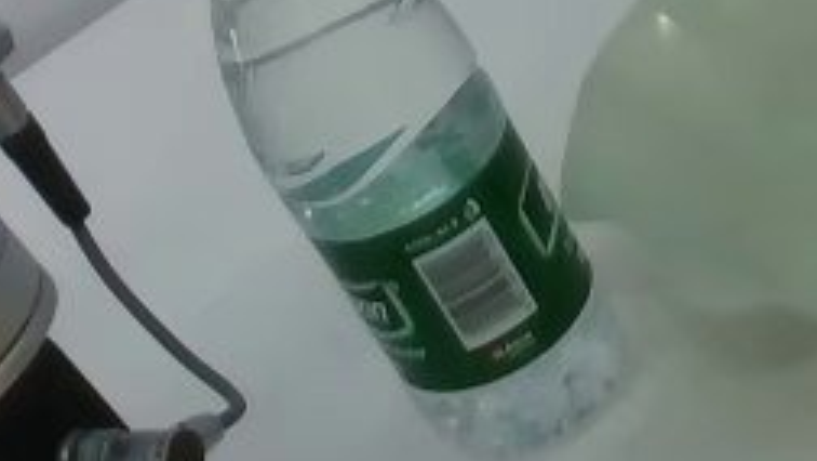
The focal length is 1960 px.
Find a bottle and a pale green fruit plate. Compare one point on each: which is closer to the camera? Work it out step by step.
Bottle: pixel (367, 108), depth ≈ 46.2 cm
Pale green fruit plate: pixel (763, 121), depth ≈ 55.6 cm
Compare the depths: 46.2 < 55.6
Closer: bottle
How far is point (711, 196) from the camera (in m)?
0.533
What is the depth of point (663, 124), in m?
0.540
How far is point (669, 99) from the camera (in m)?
0.546
